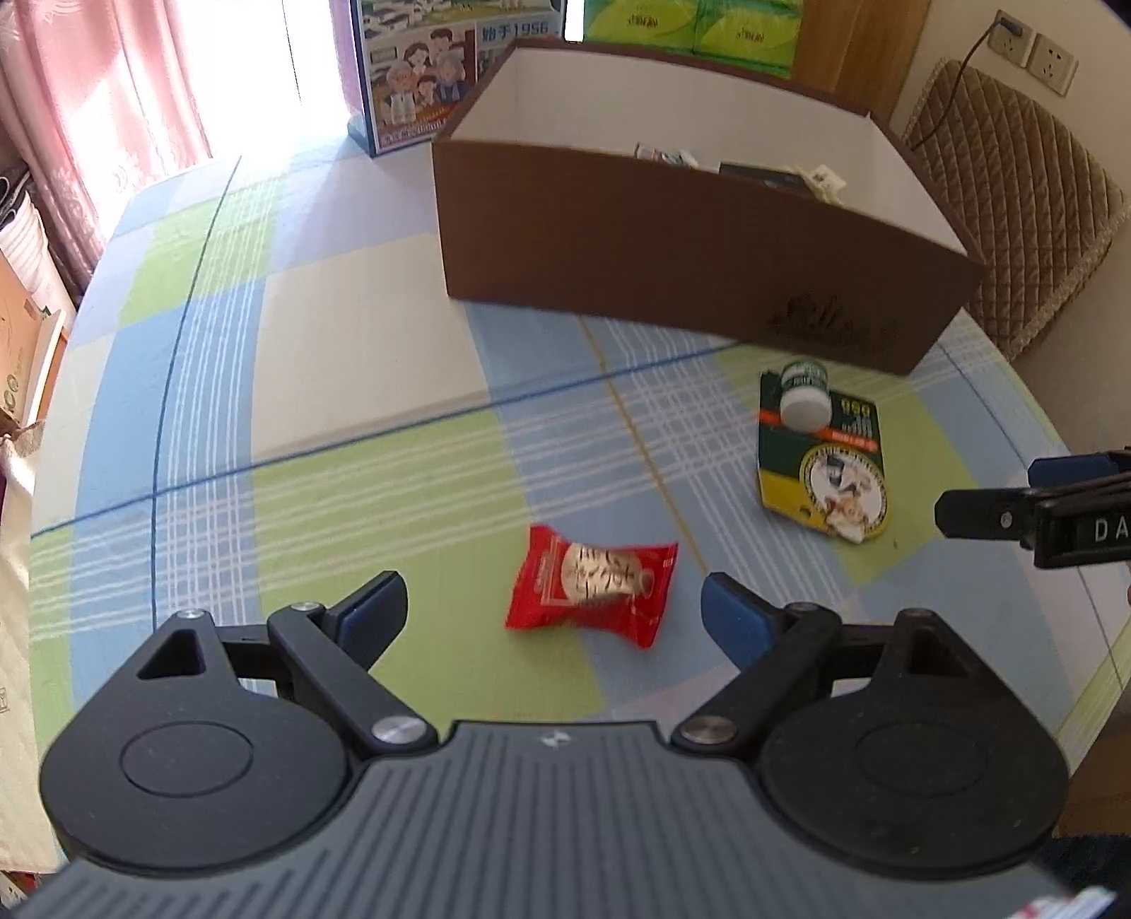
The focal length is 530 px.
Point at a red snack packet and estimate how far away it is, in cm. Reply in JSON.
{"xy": [567, 582], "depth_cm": 22.1}
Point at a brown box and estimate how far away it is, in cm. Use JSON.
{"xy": [551, 215], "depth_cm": 27.2}
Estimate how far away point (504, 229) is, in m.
0.28
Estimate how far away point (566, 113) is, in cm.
42.8
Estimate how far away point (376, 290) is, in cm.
34.4
